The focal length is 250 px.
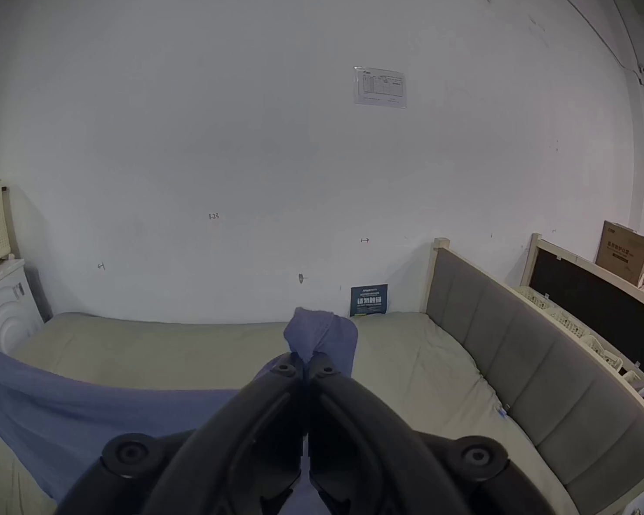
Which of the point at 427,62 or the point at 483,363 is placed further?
the point at 427,62

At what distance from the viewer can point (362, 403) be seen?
7.0 cm

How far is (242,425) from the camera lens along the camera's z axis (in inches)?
2.26

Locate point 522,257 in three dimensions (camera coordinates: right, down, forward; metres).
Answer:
(1.247, 0.014, 1.213)

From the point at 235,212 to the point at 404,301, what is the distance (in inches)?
34.03

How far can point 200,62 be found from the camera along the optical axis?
2.187 ft

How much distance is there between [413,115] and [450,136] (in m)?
0.202

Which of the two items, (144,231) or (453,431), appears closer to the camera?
(453,431)

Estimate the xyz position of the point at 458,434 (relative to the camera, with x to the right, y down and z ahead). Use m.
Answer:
(0.361, 0.464, 0.478)

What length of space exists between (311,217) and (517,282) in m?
1.381

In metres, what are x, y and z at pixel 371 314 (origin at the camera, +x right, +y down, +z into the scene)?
(0.230, 0.264, 1.112)

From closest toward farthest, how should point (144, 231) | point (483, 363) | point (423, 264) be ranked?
1. point (483, 363)
2. point (144, 231)
3. point (423, 264)

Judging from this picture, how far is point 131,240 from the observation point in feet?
2.815

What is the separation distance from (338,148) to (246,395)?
92.6 cm

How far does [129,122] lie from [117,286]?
75.1cm

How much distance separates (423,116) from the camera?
869 mm

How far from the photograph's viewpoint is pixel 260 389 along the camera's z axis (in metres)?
0.076

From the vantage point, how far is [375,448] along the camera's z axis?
0.165ft

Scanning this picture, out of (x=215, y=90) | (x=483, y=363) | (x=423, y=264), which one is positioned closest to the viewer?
(x=483, y=363)

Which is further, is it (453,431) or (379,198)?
(379,198)

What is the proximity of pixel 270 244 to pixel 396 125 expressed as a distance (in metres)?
0.700

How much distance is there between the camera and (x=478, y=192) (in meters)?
1.020

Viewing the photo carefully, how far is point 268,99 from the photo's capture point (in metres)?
0.770
